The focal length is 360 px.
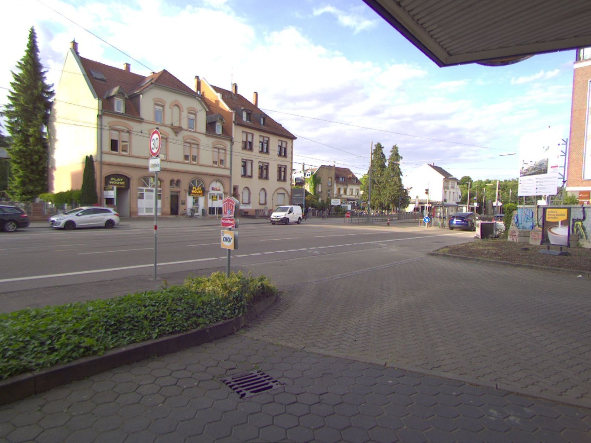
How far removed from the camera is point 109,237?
646 inches

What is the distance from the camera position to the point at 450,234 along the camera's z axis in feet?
84.8

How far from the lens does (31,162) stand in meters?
38.3

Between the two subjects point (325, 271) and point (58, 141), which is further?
point (58, 141)

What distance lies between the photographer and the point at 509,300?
6653 millimetres

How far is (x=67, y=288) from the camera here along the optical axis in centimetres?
680

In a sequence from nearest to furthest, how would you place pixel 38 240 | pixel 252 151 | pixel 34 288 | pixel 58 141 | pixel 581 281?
pixel 34 288, pixel 581 281, pixel 38 240, pixel 58 141, pixel 252 151

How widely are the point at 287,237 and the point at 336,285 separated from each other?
1141cm

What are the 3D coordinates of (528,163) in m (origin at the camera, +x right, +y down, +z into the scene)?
(11.66, -2.81, 18.95)

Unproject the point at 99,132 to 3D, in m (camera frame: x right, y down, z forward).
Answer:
(-17.53, -7.63, 31.67)

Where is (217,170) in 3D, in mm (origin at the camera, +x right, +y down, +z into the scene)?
(-9275, -5902, 42810)

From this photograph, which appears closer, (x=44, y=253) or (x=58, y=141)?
(x=44, y=253)

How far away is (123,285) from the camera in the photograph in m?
7.31

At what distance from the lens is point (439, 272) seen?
974 cm

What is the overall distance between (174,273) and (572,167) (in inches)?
1503

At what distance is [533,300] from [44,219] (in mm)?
29694

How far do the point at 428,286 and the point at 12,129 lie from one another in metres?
44.9

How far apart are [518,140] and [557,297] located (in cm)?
1568

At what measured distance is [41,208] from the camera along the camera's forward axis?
25.7 m

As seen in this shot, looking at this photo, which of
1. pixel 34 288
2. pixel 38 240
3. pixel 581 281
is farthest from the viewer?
pixel 38 240

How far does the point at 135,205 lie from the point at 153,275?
2920cm

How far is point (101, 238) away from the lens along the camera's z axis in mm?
15732

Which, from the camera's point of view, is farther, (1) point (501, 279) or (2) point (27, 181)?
(2) point (27, 181)
